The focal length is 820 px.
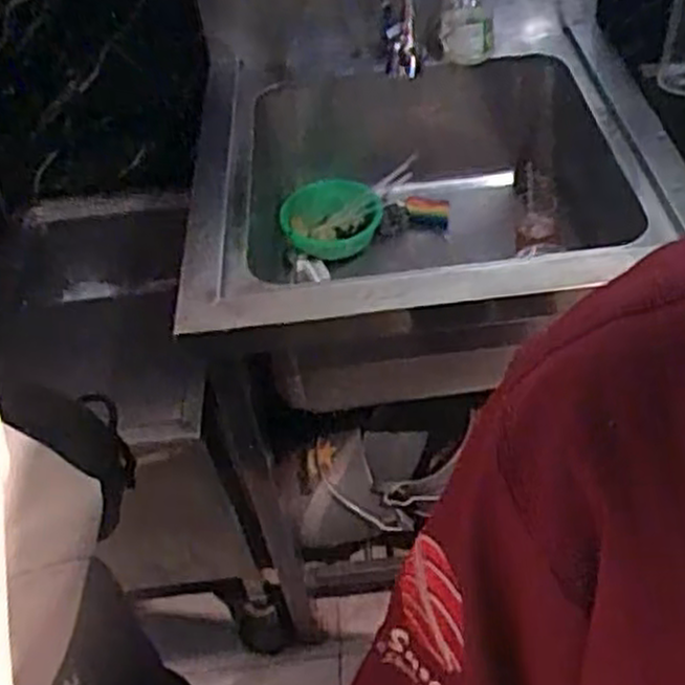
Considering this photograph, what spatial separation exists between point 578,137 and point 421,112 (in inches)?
10.58

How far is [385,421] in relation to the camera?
54.46 inches

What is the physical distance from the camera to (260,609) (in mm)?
1480

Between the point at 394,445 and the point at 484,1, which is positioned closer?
the point at 484,1

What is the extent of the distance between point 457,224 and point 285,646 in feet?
2.706

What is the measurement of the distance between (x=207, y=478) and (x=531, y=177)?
73.4cm

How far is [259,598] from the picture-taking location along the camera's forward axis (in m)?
1.467

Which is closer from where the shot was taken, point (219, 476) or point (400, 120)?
point (219, 476)

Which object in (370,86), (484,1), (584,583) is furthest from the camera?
(370,86)

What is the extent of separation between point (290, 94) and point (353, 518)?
0.705 m

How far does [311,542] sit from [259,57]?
2.634 feet

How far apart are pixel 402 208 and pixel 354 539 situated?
56.1cm

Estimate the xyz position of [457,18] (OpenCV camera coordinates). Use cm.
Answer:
(18.0, -50.9, 125.2)

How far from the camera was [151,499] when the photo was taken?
1.326 m

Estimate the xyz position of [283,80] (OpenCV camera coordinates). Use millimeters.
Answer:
(-98, -436, 1344)

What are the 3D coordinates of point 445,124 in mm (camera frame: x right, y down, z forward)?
(177, -375, 1378)

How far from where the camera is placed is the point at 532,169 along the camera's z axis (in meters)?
1.374

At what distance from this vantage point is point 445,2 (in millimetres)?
1248

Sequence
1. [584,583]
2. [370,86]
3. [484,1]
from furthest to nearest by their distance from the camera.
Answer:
[370,86] > [484,1] > [584,583]

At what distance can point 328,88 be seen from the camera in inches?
53.84

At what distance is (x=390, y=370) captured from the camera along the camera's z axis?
3.542ft

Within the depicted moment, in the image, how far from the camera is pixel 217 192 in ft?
4.909
